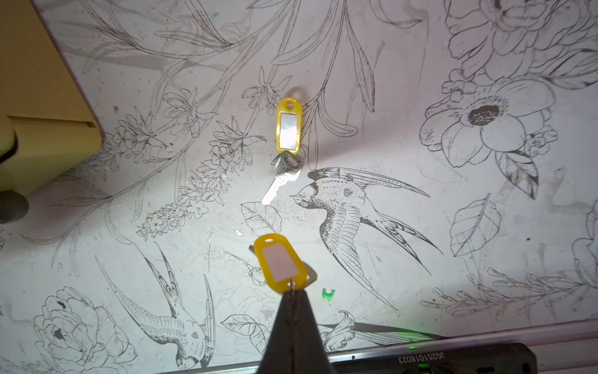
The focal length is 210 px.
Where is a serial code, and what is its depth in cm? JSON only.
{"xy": [420, 360], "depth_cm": 21.4}
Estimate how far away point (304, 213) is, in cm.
20.4
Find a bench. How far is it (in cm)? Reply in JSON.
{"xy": [420, 227], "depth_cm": 19.6}
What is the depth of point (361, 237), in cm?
20.3
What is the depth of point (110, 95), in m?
0.20
